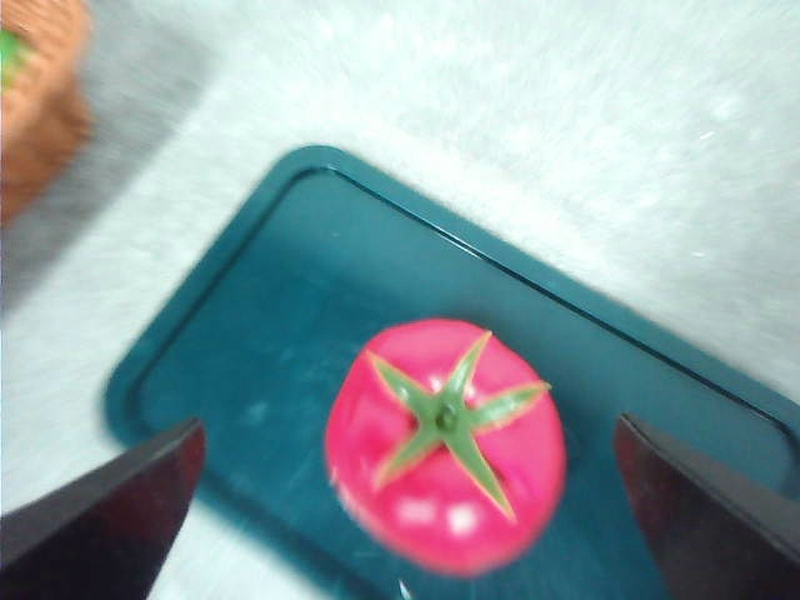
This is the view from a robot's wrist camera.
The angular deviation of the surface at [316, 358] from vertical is 89°.
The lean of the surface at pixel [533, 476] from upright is 56°.
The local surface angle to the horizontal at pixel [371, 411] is 20°.
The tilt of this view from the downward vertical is 16°.
